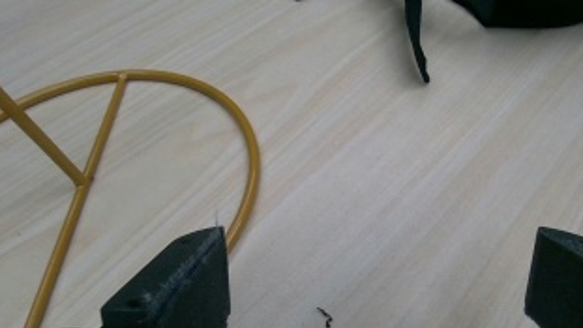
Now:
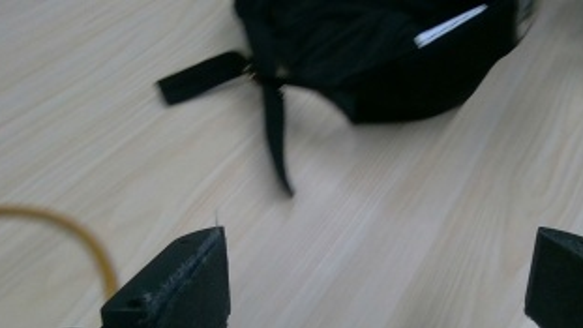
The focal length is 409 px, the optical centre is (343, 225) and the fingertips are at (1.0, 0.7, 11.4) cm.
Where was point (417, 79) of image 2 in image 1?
out of view
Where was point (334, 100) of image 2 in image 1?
[465, 5]
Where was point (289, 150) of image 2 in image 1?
[423, 44]
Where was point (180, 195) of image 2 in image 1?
[313, 76]
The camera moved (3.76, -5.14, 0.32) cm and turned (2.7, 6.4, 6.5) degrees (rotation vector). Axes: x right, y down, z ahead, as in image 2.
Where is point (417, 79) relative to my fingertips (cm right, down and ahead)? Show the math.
In image 1: out of view, so can't triangulate
Estimated depth: about 20.5 cm
Right of the camera = (x - centre x) * depth / focal length = (417 - 343) * 20.5 / 409 = 3.7 cm
Down from the camera = (y - centre y) * depth / focal length = (79 - 225) * 20.5 / 409 = -7.3 cm
Offset = (right, down, depth) - fingertips = (3.7, -7.3, 20.5) - (1.0, 0.7, 11.4) = (2.7, -8.0, 9.1) cm
Between the fingers? no
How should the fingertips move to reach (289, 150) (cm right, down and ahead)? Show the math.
In image 1: (423, 44)
Lens distortion: small
Without the rotation = (423, 44) rotated by (-2.7, -6.4, -6.5) degrees = (356, 64)
Disparity in y = 64 - 150 = -86 px
Pixels from centre = 64 - 225 = -161 px
Depth = (focal length * move down - pixels from centre * move ahead) / disparity = (409 * (-5.14) - (-161) * 0.32) / (-86) = (-2102.26 - (-51.52)) / (-86) = -2050.74 / (-86) = 23.8 cm
Right of the camera = (x - centre x) * depth / focal length = (289 - 343) * 23.8 / 409 = -3.1 cm
Down from the camera = (y - centre y) * depth / focal length = (150 - 225) * 23.8 / 409 = -4.4 cm
Offset = (right, down, depth) - fingertips = (-3.1, -4.4, 23.8) - (1.0, 0.7, 11.4) = (-4.1, -5.1, 12.4) cm
Between the fingers? no
